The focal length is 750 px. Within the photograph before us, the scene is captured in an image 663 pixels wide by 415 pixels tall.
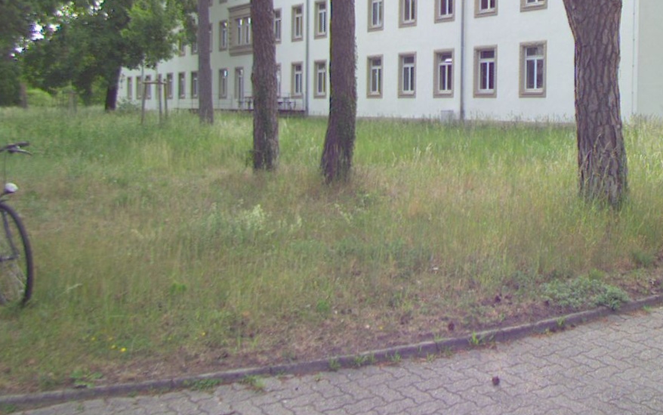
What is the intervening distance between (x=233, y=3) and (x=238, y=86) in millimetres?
5876

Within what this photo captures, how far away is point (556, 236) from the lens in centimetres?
660

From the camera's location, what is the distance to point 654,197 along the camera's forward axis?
7.20m

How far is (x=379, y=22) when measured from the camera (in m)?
39.6

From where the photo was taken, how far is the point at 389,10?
38413 millimetres

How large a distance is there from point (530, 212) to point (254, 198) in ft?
14.1

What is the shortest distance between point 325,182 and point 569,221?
468 cm

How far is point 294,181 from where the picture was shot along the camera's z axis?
980 cm

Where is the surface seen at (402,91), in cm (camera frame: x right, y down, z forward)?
(368, -574, 3811)

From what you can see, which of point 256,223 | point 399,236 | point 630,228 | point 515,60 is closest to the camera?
point 630,228

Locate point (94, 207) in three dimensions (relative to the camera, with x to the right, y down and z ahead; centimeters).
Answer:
(-274, -2, 929)

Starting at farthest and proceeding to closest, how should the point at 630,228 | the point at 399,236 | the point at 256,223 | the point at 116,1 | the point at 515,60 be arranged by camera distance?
the point at 116,1 → the point at 515,60 → the point at 256,223 → the point at 399,236 → the point at 630,228

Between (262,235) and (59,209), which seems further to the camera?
(59,209)

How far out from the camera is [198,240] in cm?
681

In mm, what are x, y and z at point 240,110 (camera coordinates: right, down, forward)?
(-5252, -5505, 44762)

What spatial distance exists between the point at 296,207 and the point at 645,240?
346cm

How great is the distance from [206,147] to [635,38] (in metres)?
15.9

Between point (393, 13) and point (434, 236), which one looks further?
point (393, 13)

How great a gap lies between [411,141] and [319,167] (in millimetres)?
9065

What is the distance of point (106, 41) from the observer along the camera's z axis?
48.7m

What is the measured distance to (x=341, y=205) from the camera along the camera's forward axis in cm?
945

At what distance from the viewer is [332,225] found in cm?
794

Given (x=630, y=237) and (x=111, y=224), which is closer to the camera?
(x=630, y=237)
